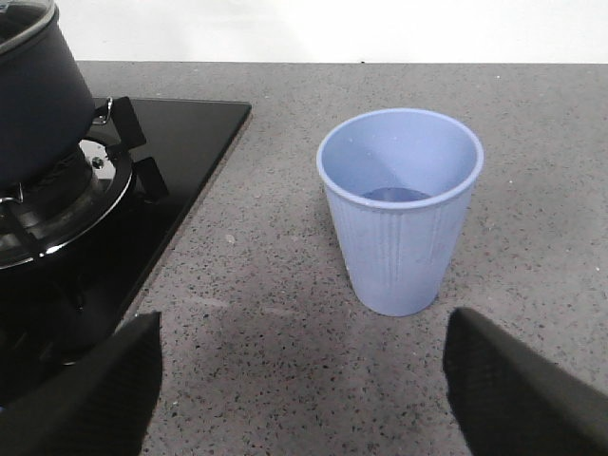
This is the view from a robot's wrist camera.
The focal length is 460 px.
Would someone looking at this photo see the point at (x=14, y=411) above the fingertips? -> No.
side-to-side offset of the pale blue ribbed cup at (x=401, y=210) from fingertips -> Roughly 4.3 cm to the right for the pale blue ribbed cup at (x=401, y=210).
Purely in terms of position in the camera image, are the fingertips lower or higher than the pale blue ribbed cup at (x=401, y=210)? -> The fingertips are lower in the camera image.
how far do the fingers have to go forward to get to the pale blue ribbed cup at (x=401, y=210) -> 9.8 cm along the approach axis.
